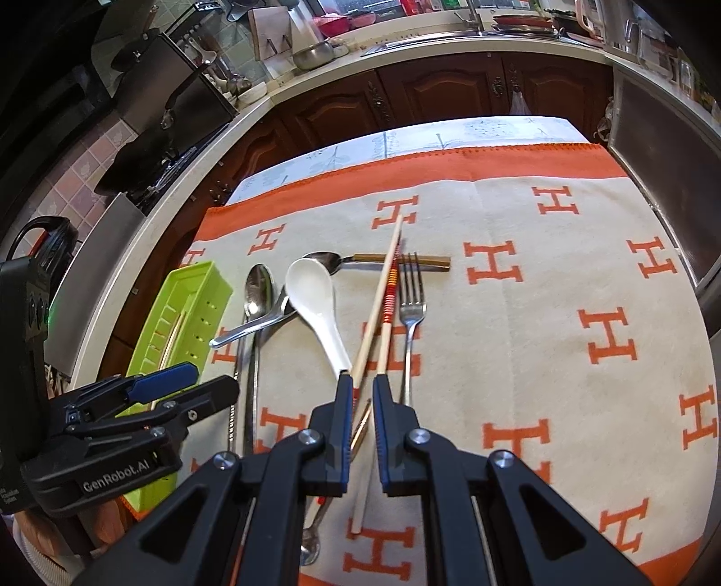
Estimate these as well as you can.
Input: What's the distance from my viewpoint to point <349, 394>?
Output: 0.104 meters
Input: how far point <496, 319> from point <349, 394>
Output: 0.132 meters
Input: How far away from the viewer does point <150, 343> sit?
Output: 0.288 meters
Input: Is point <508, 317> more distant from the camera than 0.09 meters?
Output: yes
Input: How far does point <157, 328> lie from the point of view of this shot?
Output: 0.301 meters
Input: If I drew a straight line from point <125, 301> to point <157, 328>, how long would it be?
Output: 0.154 meters
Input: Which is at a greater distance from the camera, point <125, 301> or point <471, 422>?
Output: point <125, 301>
